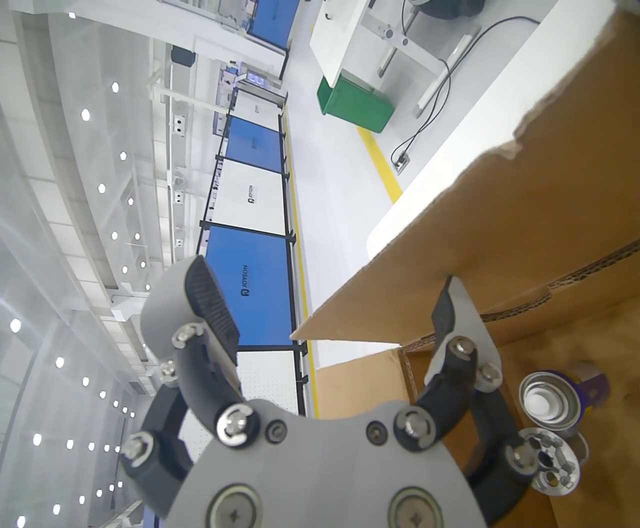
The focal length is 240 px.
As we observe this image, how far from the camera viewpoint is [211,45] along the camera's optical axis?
5.197 meters

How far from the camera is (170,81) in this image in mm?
6052

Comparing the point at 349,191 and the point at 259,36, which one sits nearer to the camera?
the point at 349,191

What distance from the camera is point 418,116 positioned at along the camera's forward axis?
1.350 m

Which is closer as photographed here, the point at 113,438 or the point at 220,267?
the point at 220,267

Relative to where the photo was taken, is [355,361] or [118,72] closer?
[355,361]

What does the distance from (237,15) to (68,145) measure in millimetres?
5300

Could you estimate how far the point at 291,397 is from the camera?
2.147 metres

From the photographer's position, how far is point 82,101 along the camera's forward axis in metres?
5.311

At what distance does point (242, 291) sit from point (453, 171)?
95.21 inches

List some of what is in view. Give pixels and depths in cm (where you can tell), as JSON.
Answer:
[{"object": "can", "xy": [560, 395]}, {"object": "green bin", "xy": [357, 102], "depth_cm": 151.4}]

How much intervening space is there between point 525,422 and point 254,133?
16.356ft

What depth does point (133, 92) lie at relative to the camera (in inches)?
241.92

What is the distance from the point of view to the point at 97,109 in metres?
5.811

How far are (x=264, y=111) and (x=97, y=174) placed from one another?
5527 mm

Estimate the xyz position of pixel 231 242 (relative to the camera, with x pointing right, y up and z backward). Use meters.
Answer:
(-1.114, 0.255, -2.782)

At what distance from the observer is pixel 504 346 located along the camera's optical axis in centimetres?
29.1

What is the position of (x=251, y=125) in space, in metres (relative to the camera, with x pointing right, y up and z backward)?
(-1.394, 2.592, -4.363)
